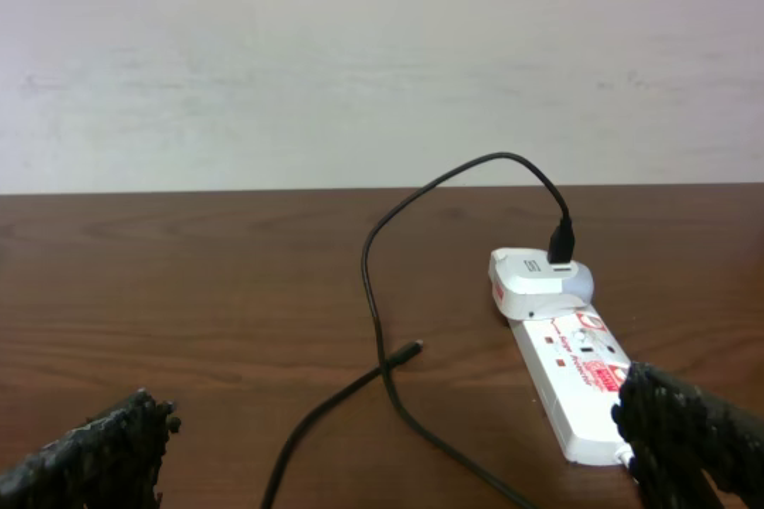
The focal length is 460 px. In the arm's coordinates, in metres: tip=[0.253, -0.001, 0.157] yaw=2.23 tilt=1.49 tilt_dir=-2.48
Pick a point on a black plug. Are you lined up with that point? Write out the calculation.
Black plug: pixel (562, 246)
Spot straight below the gripper: below the image
Offset right in the image ~ 0.137 m
Offset up in the image ~ 0.234 m
Image right, in the arm's axes = (cos(yaw), sin(yaw)) = (cos(2.23), sin(2.23)) = (-0.612, 0.790)
Image up, in the arm's axes = (-sin(yaw), cos(yaw)) = (-0.790, -0.612)
Move = offset right * image right + offset up * image up = 0.137 * (-0.612, 0.790) + 0.234 * (-0.790, -0.612) = (-0.269, -0.035) m
New position = tip + move = (0.253, -0.001) + (-0.269, -0.035) = (-0.016, -0.036) m
Distance to move = sqrt((-0.269)**2 + (-0.035)**2) = 0.271 m
Lined up (within 0.02 m)? 0.271 >= 0.02, so no
